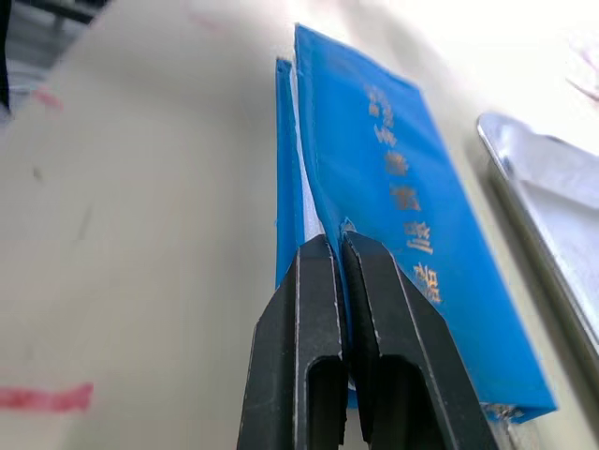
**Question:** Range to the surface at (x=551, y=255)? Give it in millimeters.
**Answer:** Approximately 164mm

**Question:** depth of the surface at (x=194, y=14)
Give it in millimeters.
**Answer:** Approximately 196mm

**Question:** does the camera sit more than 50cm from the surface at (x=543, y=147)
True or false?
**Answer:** False

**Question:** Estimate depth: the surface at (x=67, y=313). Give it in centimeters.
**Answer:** Approximately 8.4cm

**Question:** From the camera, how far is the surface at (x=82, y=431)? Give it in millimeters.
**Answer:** Approximately 71mm

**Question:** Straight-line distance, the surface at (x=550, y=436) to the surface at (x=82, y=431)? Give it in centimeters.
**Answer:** Approximately 13.1cm

